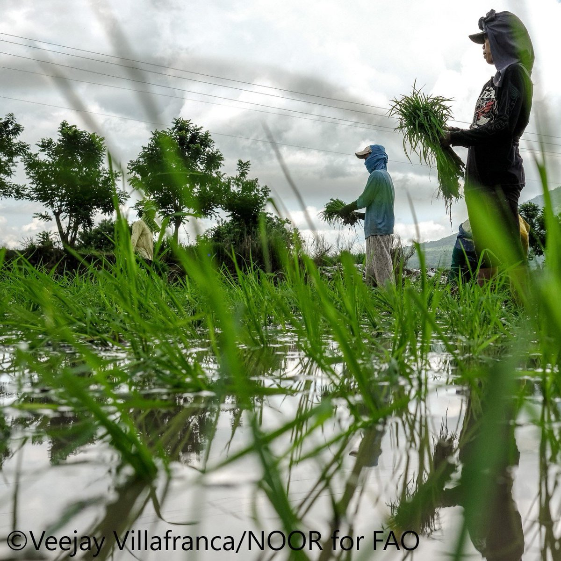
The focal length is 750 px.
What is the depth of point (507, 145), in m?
4.17
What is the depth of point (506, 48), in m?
4.20
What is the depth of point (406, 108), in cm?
479.9
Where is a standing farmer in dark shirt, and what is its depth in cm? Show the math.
Location: (497, 140)
Edge pixels: (488, 274), (504, 11)
Apparent size = sqrt((504 - 488)**2 + (274 - 11)**2) = 263 px
Real size ~ 146.1 cm
Depth = focal length * real size / apparent size = 750 * 146.1 / 263 = 416.6 cm
